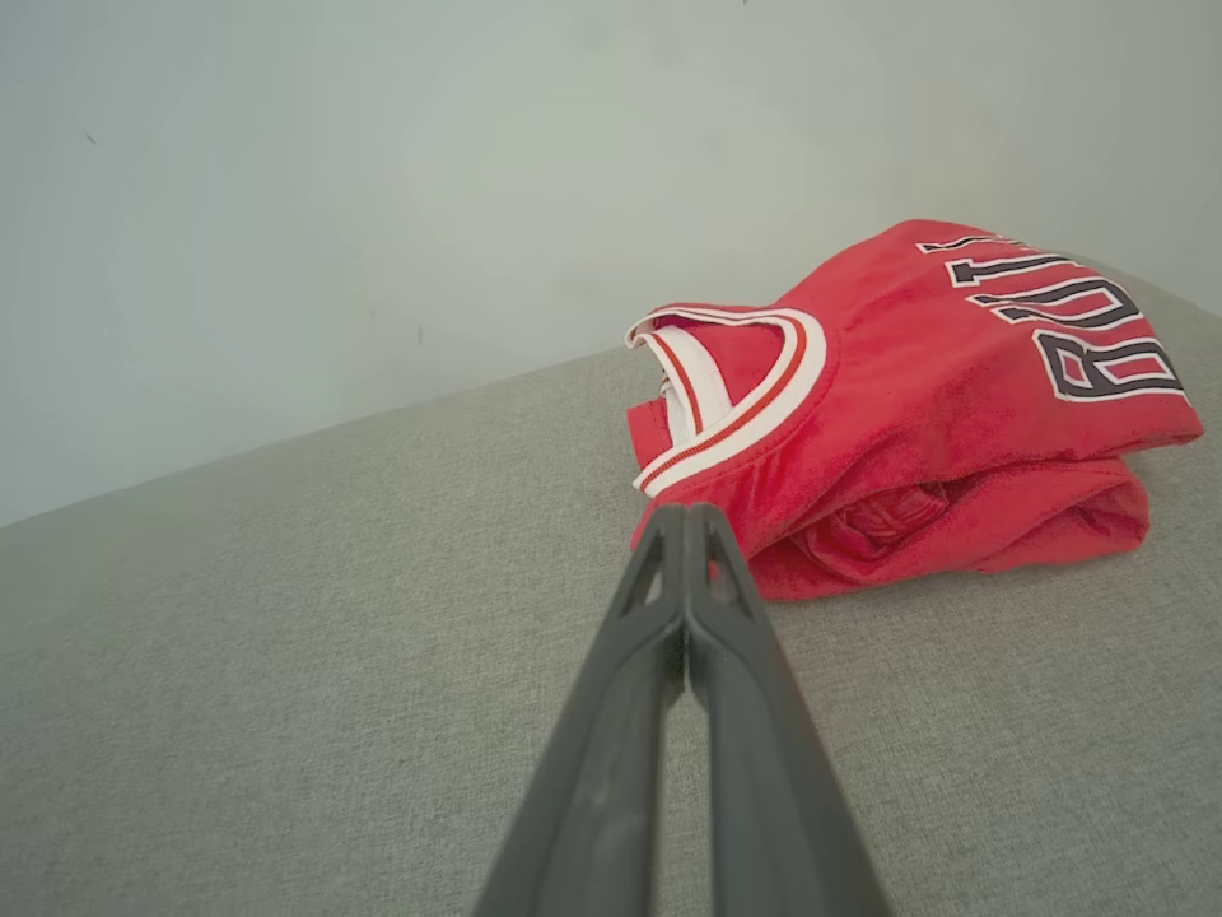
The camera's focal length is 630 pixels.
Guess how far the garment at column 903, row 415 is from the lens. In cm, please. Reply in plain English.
Roughly 19.8 centimetres.
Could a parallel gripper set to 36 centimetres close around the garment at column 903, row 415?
yes
